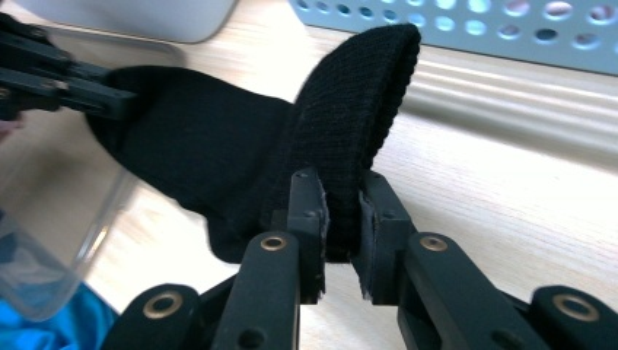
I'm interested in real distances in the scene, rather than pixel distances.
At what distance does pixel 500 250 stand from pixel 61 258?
29.6 centimetres

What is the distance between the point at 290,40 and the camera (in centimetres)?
23.0

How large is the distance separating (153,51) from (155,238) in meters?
0.171

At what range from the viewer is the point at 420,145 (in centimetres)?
17.2

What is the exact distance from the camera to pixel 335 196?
9.3cm

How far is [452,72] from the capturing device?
0.178m

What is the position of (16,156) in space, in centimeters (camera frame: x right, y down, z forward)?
(-28.9, -1.7, 31.1)

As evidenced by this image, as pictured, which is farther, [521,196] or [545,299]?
[521,196]

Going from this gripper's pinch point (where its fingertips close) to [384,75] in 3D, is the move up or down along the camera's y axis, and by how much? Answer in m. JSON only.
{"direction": "up", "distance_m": 0.036}

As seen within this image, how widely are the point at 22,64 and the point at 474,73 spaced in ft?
0.895

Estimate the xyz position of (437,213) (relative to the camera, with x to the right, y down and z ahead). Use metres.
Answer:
(0.065, 0.020, 0.159)

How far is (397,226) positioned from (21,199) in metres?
0.353

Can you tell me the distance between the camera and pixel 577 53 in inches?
5.69

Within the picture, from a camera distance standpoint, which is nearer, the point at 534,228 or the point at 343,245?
the point at 343,245

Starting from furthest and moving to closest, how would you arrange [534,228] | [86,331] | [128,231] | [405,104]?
[86,331], [128,231], [405,104], [534,228]

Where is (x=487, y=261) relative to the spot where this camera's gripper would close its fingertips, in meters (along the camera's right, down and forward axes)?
(0.073, 0.034, 0.032)

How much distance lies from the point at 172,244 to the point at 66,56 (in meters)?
0.143

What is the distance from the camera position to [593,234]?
0.439ft

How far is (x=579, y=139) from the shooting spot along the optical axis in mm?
146

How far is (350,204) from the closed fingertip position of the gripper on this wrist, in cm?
2.4

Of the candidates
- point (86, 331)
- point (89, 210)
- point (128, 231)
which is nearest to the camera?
point (128, 231)

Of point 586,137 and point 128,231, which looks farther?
point 128,231

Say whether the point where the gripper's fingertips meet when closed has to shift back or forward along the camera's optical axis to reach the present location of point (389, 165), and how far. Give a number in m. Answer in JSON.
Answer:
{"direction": "forward", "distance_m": 0.063}

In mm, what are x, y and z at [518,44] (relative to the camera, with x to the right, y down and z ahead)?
(103, -64, 155)

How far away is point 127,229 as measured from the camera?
22.8 cm

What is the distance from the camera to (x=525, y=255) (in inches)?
5.51

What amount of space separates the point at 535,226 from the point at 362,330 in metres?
0.093
